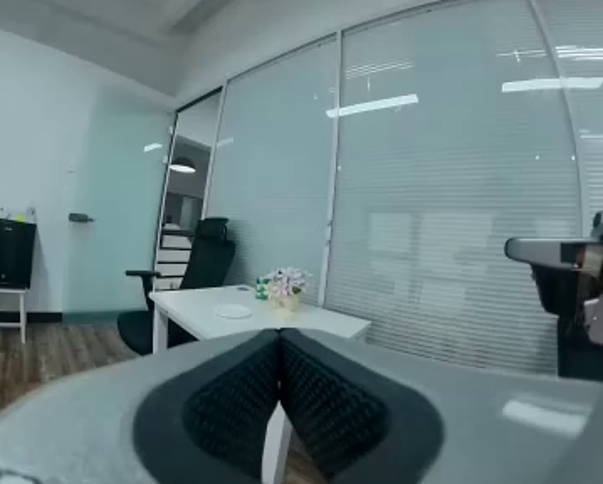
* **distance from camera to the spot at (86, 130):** 1.8 m.
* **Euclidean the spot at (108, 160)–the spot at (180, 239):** 1.2 m.
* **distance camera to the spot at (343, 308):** 1.3 m.
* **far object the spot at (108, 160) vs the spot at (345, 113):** The spot at (108, 160).
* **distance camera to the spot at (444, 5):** 0.9 m.
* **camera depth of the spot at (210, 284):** 1.6 m.
